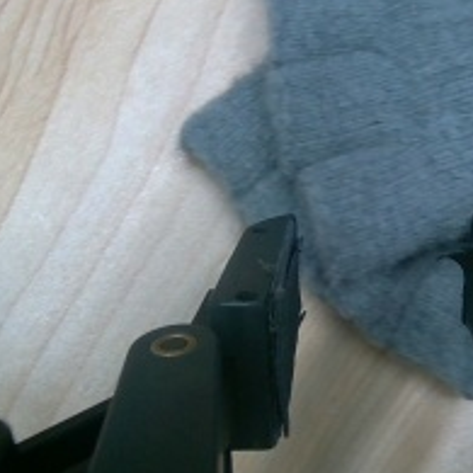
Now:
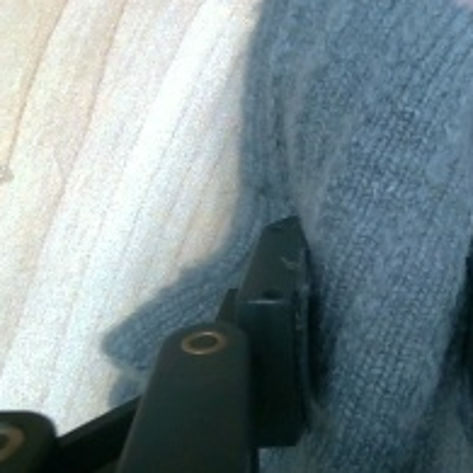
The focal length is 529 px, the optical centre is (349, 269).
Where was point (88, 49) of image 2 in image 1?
out of view
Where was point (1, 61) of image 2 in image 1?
out of view
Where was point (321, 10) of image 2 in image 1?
out of view
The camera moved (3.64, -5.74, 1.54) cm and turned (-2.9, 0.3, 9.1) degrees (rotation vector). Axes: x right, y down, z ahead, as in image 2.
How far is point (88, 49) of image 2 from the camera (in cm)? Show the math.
In image 1: out of view, so can't triangulate
Depth ≈ 12.3 cm
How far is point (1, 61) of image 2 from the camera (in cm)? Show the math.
In image 1: out of view, so can't triangulate
Depth ≈ 12.2 cm
